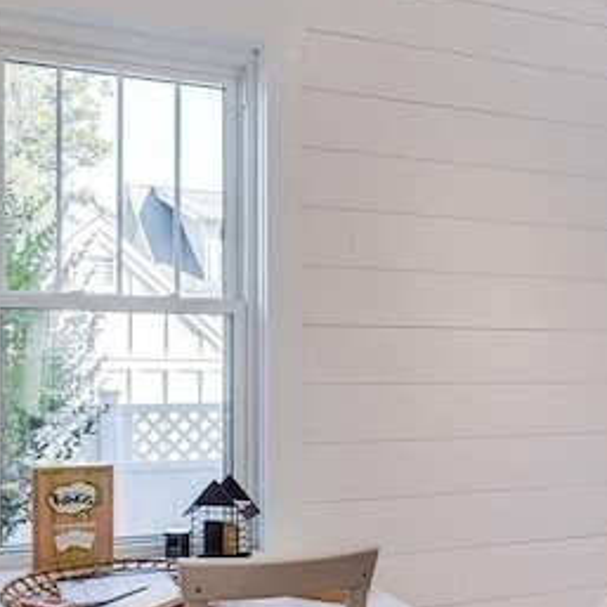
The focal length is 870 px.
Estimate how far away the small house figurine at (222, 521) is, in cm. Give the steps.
Endpoints: (227, 474), (227, 557)
Physical size ≈ 21.6 cm
Apparent size = 557 - 474 = 83 px
Depth = focal length * physical size / apparent size = 870 * 21.6 / 83 = 226.4 cm
